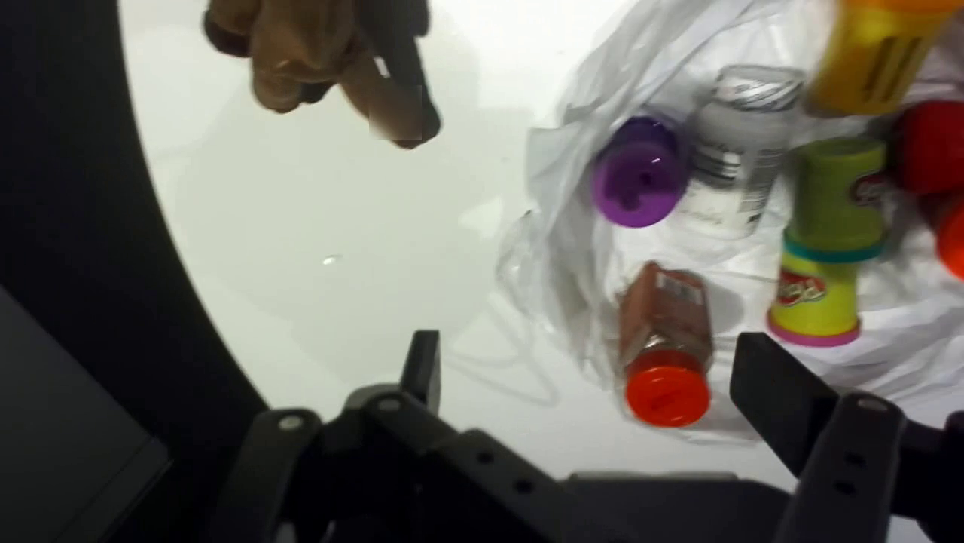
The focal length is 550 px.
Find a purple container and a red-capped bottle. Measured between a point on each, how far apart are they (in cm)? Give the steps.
Purple container: pixel (638, 185), depth ≈ 28.7 cm
Red-capped bottle: pixel (669, 342), depth ≈ 30.3 cm
Difference in the image plane ≈ 8.6 cm
Depth difference = 30.3 − 28.7 = 1.6 cm
Distance = √(difference in the image plane² + depth difference²) = √(8.6² + 1.6²) = 8.7 cm
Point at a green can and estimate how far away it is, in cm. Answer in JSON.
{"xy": [837, 191], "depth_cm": 28.1}
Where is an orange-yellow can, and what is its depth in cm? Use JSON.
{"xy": [866, 63], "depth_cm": 25.1}
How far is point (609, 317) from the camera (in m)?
0.37
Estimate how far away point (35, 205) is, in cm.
142.1
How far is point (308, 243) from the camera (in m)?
0.44
